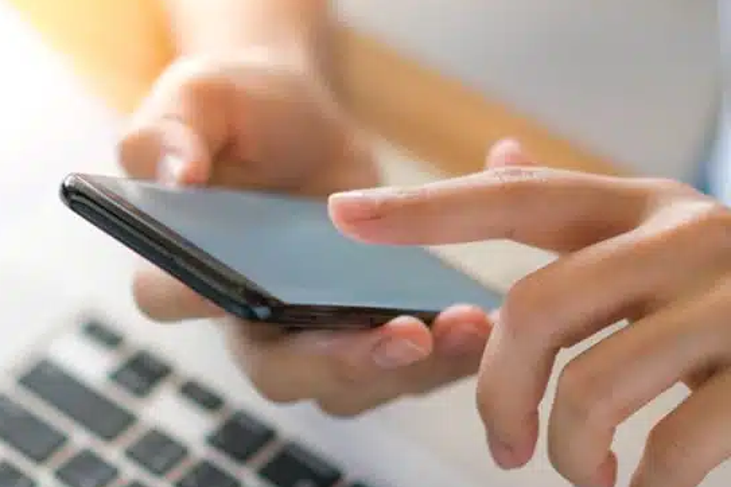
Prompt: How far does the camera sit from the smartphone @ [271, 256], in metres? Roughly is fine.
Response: 0.57

